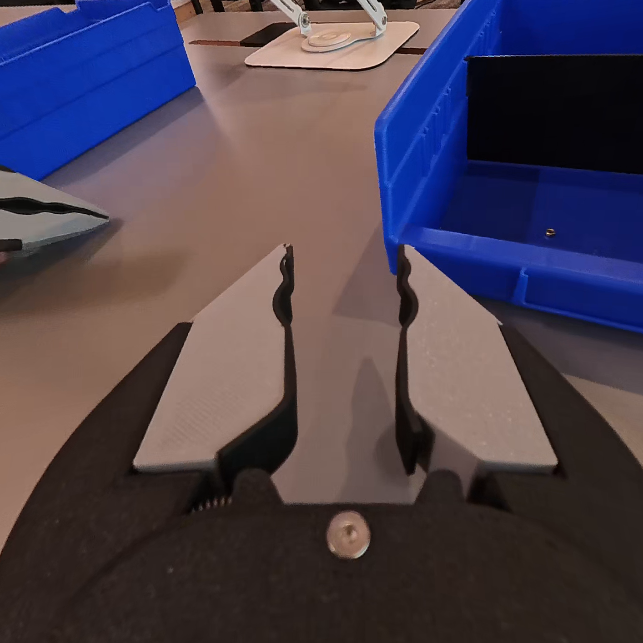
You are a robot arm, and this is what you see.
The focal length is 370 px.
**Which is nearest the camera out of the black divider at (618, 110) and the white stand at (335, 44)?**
The black divider is closer to the camera.

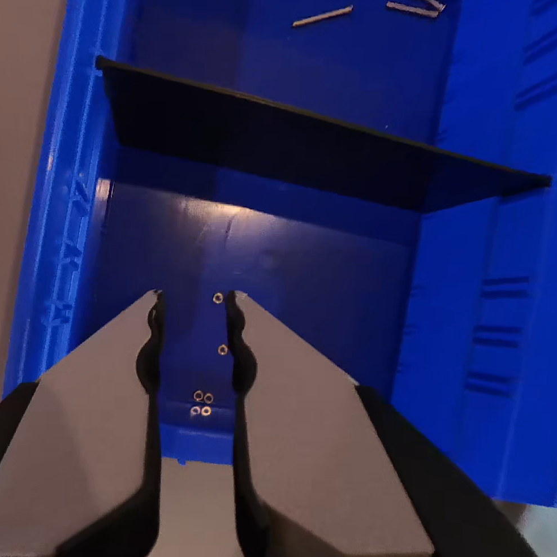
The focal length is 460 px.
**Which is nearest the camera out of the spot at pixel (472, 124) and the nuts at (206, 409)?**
The nuts at (206, 409) is closer to the camera.

